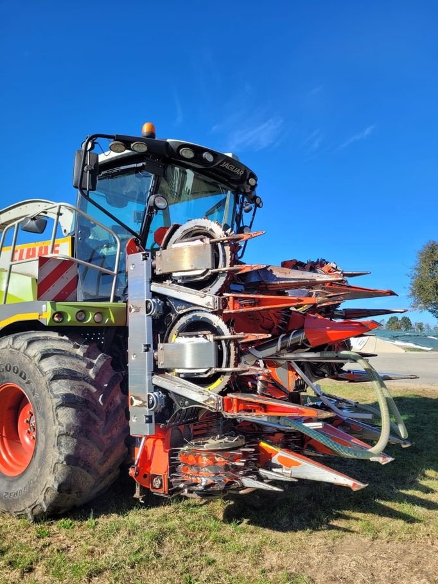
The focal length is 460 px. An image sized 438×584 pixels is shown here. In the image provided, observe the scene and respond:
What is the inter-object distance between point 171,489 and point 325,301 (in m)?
1.84

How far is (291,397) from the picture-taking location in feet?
12.5

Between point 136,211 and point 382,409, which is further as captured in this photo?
point 136,211

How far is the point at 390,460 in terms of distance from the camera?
10.7 ft

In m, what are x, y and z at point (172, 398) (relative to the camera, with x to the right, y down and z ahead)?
(-0.34, 0.78, 3.37)

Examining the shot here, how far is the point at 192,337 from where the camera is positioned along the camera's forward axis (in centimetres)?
335

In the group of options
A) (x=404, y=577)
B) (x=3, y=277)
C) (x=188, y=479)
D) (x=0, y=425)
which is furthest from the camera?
(x=3, y=277)

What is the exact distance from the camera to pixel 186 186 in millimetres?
4676

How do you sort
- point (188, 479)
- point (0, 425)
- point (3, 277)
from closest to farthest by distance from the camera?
1. point (188, 479)
2. point (0, 425)
3. point (3, 277)

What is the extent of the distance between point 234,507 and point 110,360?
1467 mm

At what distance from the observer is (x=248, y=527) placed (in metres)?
3.23

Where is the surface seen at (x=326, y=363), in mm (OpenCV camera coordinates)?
(1000, 666, 4305)

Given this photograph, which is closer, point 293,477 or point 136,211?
point 293,477

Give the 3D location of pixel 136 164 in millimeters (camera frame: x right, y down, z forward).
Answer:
(-785, -1212, 4402)

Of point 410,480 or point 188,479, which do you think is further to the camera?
point 410,480

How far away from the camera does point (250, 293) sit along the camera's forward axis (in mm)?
3533

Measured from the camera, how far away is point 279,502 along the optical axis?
12.1 ft

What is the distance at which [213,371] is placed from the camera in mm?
3197

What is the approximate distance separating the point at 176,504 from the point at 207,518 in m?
0.34

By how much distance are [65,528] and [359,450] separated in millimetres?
2085

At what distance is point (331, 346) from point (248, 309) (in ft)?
4.96

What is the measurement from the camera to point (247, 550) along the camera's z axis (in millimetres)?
2879

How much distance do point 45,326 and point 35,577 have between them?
75.2 inches
